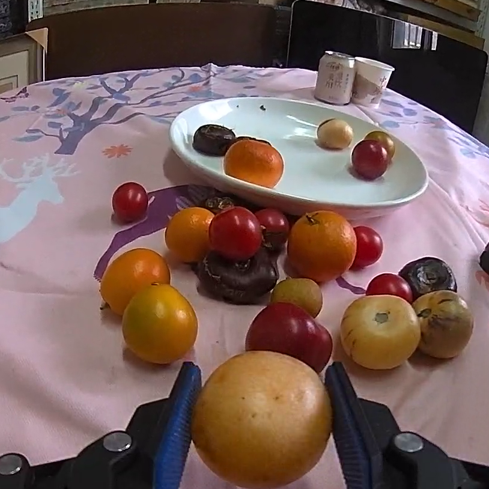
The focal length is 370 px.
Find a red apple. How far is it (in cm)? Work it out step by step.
Location: (285, 329)
Edge pixels: (252, 322), (332, 346)
Size in the image = sqrt((332 - 252)^2 + (346 - 322)^2) = 84 px
True size ≈ 3.9 cm
Depth = focal length * true size / size in the image = 370 * 3.9 / 84 = 17.2 cm
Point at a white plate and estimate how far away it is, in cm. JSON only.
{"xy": [318, 179], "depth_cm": 33.8}
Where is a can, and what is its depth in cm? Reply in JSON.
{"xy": [338, 68], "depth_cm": 54.3}
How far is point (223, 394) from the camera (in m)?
0.100
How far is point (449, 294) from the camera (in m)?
0.193
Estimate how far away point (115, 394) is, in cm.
16.4
